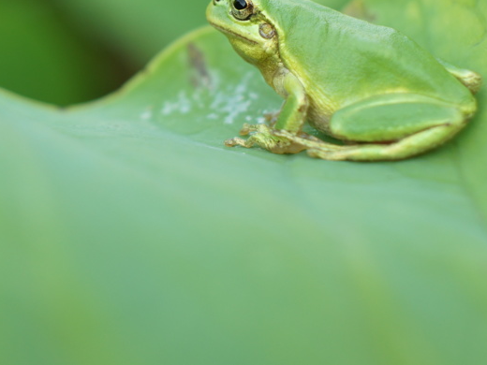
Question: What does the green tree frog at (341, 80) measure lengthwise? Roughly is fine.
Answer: My estimate is 0.03 m.

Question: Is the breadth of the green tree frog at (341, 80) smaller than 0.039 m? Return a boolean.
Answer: true

